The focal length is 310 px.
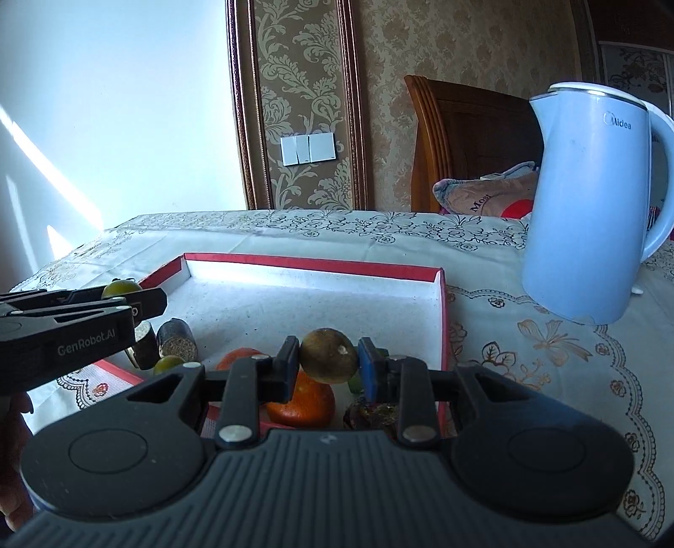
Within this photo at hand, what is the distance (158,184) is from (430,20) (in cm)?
124.6

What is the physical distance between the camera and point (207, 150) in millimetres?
857

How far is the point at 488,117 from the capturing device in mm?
1151

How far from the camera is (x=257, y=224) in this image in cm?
58.3

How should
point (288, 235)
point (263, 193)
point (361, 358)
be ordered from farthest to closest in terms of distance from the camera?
point (263, 193) → point (288, 235) → point (361, 358)

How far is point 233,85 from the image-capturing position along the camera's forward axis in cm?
77.0

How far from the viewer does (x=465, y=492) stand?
1.53 inches

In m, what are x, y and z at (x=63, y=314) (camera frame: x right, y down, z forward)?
(-0.120, 0.022, 0.104)

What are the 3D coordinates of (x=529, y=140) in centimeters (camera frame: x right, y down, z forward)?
(105.8, -66.3, 129.8)

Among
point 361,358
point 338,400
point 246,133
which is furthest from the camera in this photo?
point 246,133

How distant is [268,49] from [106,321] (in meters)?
0.946

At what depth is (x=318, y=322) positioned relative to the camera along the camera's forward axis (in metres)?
0.288

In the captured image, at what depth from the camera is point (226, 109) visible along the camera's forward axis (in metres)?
0.814

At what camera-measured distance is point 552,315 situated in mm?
257

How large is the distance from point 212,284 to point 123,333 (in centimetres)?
25.3

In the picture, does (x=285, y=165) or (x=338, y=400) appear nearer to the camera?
(x=338, y=400)

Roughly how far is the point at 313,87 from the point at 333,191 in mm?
354

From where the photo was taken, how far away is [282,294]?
1.096 ft

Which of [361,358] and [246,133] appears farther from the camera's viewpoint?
[246,133]

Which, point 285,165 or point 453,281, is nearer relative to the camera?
point 453,281

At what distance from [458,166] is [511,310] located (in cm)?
98.8

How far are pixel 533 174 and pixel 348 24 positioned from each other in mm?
996

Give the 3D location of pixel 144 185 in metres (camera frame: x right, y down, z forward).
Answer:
(-0.575, -0.254, 0.841)
